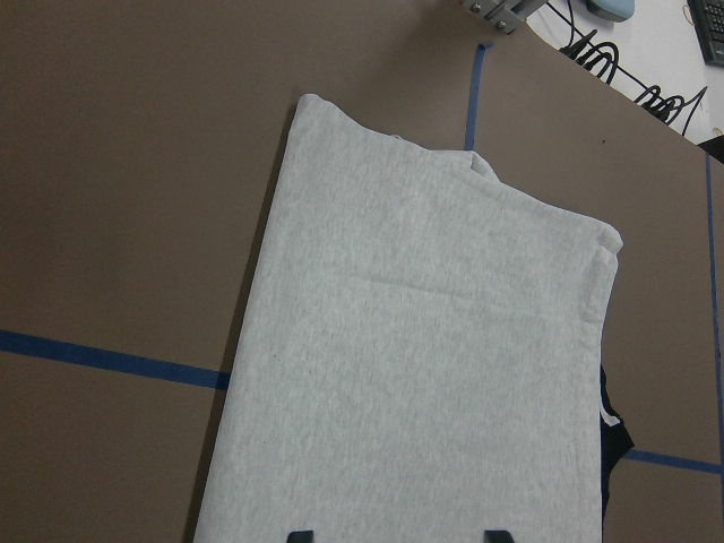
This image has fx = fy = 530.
> Where along the depth axis is the point at [630, 152], counting from the camera? Answer in a sentence.
The estimated depth of the point at [630, 152] from the camera is 59.9 cm.
> Where along the depth axis is the point at [449, 189], counting from the camera? Answer in a sentence.
The estimated depth of the point at [449, 189] from the camera is 44.0 cm.
> Where along the depth axis is the point at [605, 174], counting from the camera? Answer in a sentence.
The estimated depth of the point at [605, 174] from the camera is 56.5 cm.
> Where along the depth axis is the point at [86, 241], counting from the camera? Answer in a sentence.
The estimated depth of the point at [86, 241] from the camera is 29.2 cm.
